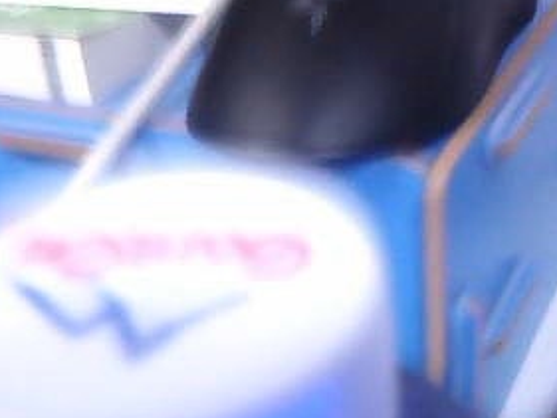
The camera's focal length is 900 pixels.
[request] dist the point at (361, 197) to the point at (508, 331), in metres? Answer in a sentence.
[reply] The estimated distance from the point at (508, 331) to the point at (361, 197) is 0.086 metres.
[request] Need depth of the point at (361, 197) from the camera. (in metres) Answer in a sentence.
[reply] The camera is separated from the point at (361, 197) by 0.208 metres.
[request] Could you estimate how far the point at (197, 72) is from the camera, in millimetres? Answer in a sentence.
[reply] The distance from the camera to the point at (197, 72) is 225 millimetres.
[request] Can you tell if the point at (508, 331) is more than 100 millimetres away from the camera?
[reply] yes
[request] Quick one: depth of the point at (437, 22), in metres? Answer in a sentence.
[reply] The distance from the camera to the point at (437, 22) is 0.220 metres.
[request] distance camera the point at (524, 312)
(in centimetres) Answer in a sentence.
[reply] From the lens, the point at (524, 312) is about 28.3 centimetres away.
